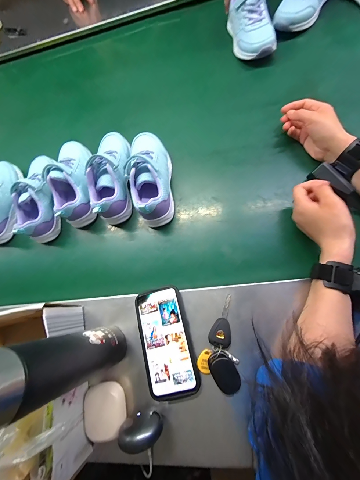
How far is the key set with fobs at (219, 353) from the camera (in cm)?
32.4
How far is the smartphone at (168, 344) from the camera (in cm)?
33.7
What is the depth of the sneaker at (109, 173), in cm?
43.5
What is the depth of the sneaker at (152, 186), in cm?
41.7
